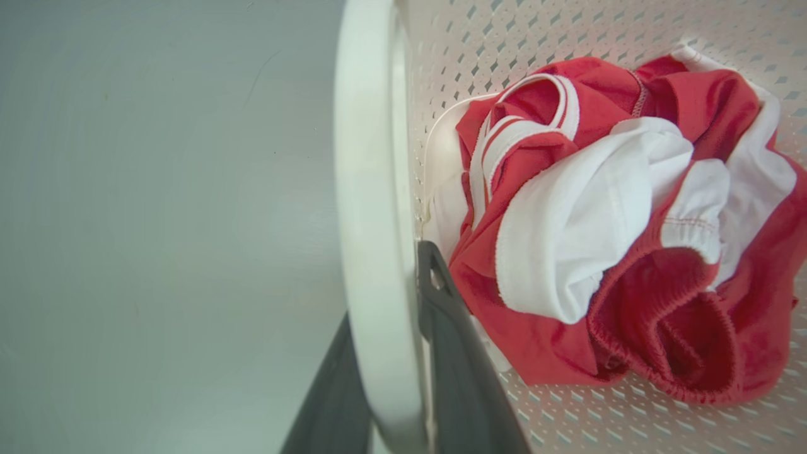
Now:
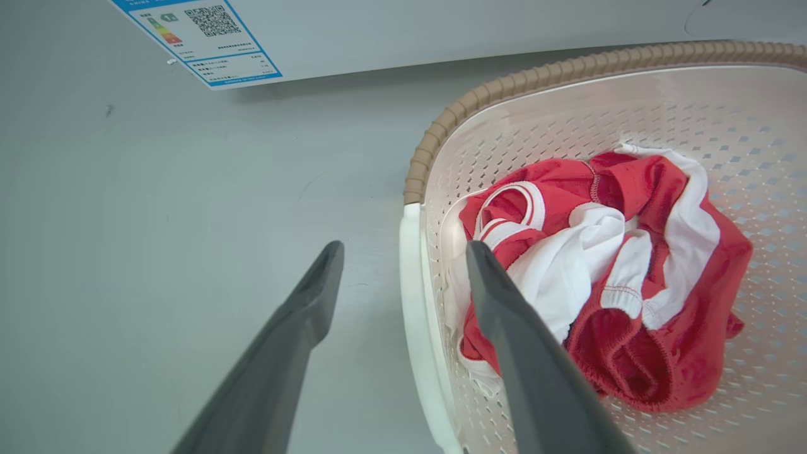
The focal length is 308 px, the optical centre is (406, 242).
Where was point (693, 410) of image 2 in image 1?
[748, 403]
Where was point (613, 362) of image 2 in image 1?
[656, 331]
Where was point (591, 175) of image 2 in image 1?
[636, 88]
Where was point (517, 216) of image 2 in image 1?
[540, 121]
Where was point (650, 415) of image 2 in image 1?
[689, 405]
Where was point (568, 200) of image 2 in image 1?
[608, 113]
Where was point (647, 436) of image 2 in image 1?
[690, 434]
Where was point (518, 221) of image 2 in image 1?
[543, 123]
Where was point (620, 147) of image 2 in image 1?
[681, 49]
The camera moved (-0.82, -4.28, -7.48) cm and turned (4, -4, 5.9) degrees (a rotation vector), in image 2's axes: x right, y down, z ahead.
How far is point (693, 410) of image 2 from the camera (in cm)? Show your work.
Same point in image 1: (748, 403)
Lens distortion: too large to triangulate
Depth ≈ 19.8 cm
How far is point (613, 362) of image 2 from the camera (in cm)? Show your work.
Same point in image 1: (656, 331)
Lens distortion: small
Without the rotation = (656, 331) rotated by (-4, 4, -5.9) degrees = (710, 331)
Parallax in x = 710 - 613 = 97 px
Pixels from centre = 710 - 406 = 304 px
Depth = (focal length × move right - pixels from centre × move ahead) / parallax = (308 × (-0.82) - 304 × (-7.48)) / 97 = (-252.56 - (-2273.92)) / 97 = 2021.36 / 97 = 20.8 cm
